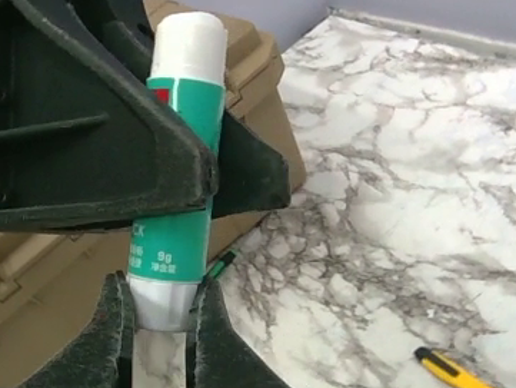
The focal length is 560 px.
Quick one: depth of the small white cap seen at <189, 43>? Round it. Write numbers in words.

thirteen centimetres

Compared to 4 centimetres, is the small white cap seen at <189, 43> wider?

no

